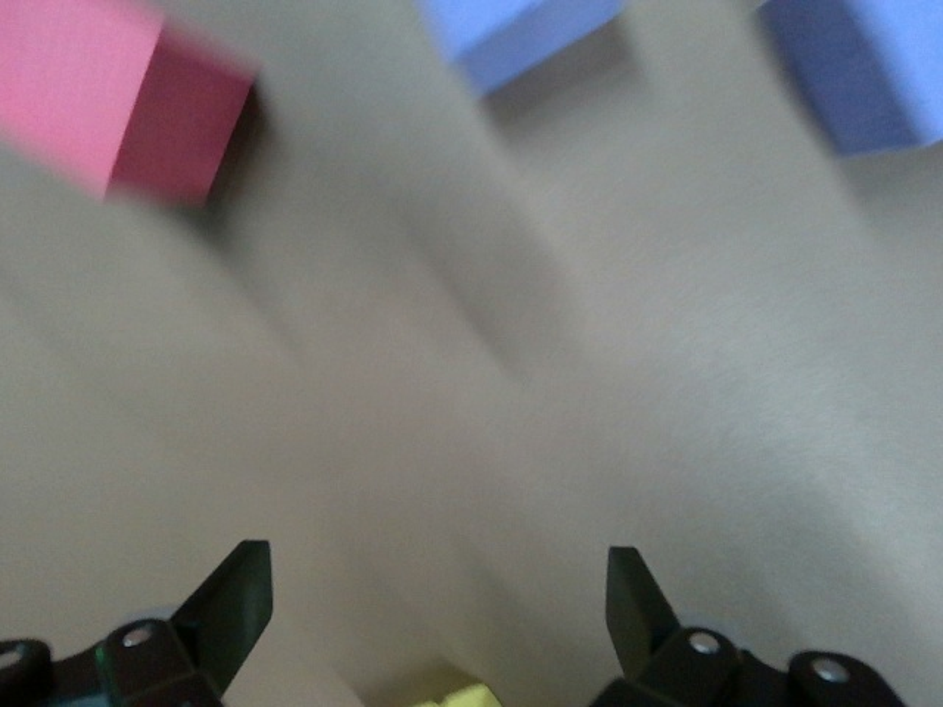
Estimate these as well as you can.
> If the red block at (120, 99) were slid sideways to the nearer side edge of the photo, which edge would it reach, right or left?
left
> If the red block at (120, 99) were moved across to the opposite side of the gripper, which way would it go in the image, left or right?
right
